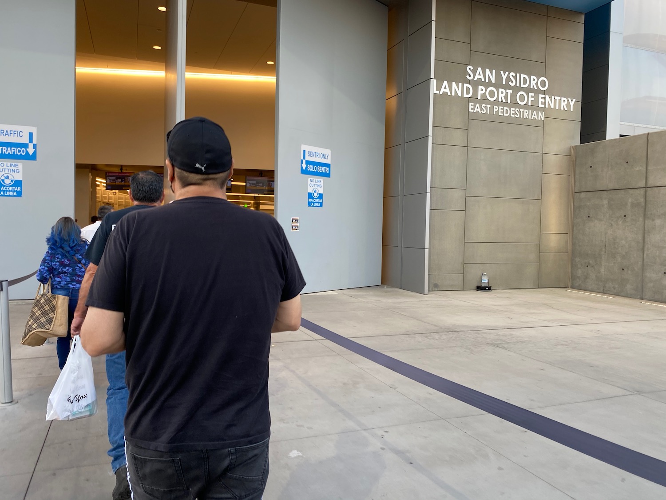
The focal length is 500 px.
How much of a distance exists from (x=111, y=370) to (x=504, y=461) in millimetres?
2427

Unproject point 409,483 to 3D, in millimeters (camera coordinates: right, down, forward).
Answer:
(439, 1335, 2879)

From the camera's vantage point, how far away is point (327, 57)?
10.6 m

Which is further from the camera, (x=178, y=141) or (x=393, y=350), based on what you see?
(x=393, y=350)

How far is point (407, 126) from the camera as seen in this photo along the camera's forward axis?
11539 mm

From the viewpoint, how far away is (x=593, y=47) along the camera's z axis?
526 inches

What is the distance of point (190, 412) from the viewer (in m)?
1.35

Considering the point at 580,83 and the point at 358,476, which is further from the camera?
the point at 580,83

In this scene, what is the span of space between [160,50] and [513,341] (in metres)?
12.9

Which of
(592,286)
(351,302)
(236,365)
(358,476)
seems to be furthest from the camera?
(592,286)

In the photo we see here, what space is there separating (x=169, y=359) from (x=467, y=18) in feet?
39.1

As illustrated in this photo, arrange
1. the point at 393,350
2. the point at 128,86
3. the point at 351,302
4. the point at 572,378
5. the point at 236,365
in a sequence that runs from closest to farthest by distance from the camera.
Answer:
1. the point at 236,365
2. the point at 572,378
3. the point at 393,350
4. the point at 351,302
5. the point at 128,86

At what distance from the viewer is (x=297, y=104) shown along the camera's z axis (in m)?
10.1

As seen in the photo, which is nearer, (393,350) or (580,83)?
(393,350)

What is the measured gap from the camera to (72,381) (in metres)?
2.68

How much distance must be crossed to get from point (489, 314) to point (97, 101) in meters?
13.7

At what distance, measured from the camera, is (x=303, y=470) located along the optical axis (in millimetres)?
3002

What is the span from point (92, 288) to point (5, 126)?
9.30 meters

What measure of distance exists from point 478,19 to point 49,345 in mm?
10756

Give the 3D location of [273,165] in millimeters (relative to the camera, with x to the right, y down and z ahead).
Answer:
(-2058, -2929, 17453)

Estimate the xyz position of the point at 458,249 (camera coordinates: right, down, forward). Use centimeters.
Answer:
(286, -2, 1142)

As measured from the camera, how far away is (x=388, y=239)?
40.2 ft

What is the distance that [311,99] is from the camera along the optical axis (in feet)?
33.9
